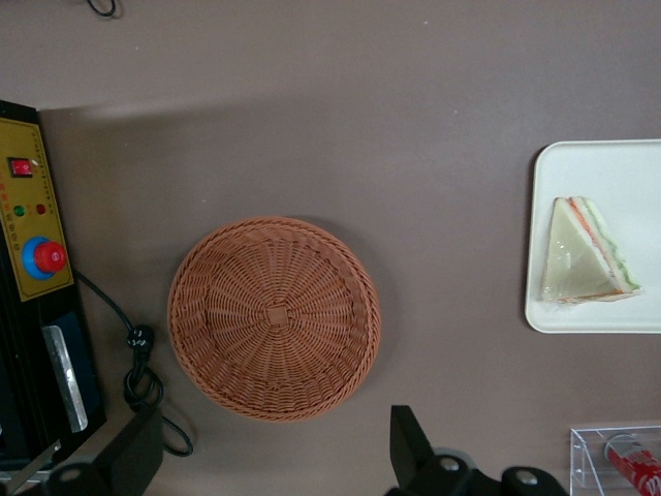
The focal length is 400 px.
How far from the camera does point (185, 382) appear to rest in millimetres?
629

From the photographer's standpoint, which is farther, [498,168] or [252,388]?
[252,388]

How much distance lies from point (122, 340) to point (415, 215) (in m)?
0.488

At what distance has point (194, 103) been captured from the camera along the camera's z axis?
556 mm

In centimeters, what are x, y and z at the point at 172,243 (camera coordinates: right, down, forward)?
(-23.7, -1.5, 59.2)

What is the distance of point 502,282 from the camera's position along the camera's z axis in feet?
1.874

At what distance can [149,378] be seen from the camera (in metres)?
0.626

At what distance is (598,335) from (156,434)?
62.0cm

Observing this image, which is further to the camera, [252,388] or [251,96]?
[252,388]

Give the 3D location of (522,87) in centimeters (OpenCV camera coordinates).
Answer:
(24.9, -21.9, 52.6)

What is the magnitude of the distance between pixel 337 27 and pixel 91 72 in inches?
13.72

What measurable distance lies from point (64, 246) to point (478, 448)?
69.2cm

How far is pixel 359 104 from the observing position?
542mm

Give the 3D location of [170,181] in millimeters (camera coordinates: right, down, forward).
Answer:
(-234, -104, 576)

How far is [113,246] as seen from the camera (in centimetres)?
59.9

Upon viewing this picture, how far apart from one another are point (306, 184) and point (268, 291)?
16.4cm

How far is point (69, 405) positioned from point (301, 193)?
42.1 cm

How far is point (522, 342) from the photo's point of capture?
1.917 ft

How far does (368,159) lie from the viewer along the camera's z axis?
21.81 inches

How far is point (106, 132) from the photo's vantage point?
0.570 m
